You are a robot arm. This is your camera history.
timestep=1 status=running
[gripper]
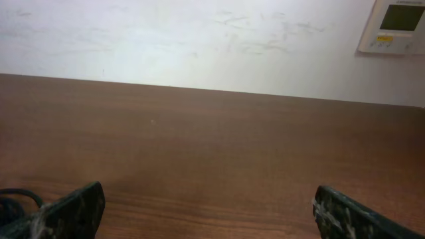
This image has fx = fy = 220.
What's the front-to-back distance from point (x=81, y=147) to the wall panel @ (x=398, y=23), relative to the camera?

Approximately 12.6 centimetres.

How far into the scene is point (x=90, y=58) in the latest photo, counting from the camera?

Approximately 60.2 centimetres.

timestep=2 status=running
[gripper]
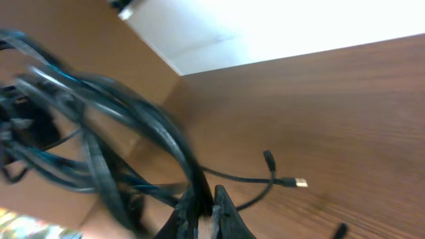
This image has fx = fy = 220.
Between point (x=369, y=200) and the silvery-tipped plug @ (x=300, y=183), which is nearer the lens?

Point (x=369, y=200).

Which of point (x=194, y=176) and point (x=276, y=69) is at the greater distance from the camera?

Point (x=276, y=69).

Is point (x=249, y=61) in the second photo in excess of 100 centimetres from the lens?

No.

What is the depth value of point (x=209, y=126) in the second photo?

Approximately 69.5 centimetres.

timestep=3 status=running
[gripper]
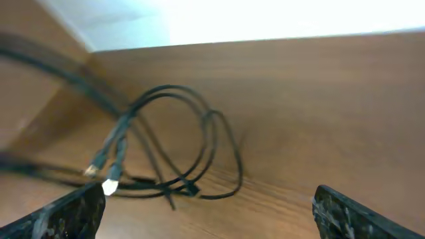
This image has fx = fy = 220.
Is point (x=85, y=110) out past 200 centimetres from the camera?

No.

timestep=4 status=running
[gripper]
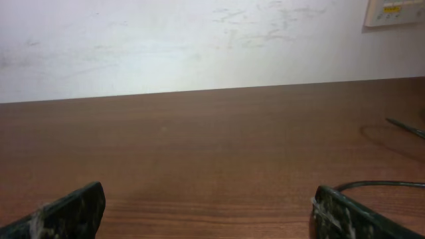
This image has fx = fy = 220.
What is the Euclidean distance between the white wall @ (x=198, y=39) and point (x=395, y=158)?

Approximately 47.3 centimetres.

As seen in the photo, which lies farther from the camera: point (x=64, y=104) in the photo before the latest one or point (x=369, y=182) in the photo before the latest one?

Point (x=64, y=104) in the photo before the latest one.

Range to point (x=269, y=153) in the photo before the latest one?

Approximately 39.0 centimetres.

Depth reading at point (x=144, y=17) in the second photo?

Approximately 85.4 centimetres.

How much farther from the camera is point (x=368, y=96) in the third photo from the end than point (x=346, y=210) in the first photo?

34.3 centimetres.

